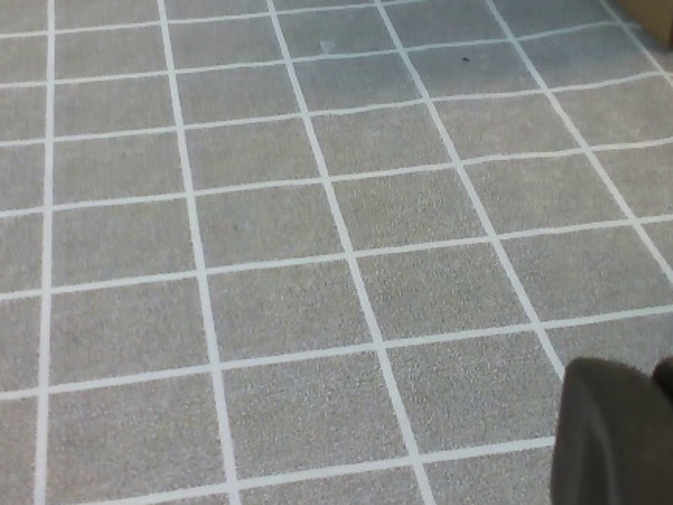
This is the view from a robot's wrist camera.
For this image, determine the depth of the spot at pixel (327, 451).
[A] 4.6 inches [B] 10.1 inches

B

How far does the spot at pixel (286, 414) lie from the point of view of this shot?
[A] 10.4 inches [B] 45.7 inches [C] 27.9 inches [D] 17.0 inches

A

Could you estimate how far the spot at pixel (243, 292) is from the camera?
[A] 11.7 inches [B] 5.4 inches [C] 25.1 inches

A

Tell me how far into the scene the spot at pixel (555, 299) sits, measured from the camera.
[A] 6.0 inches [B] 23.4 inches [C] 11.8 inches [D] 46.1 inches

C

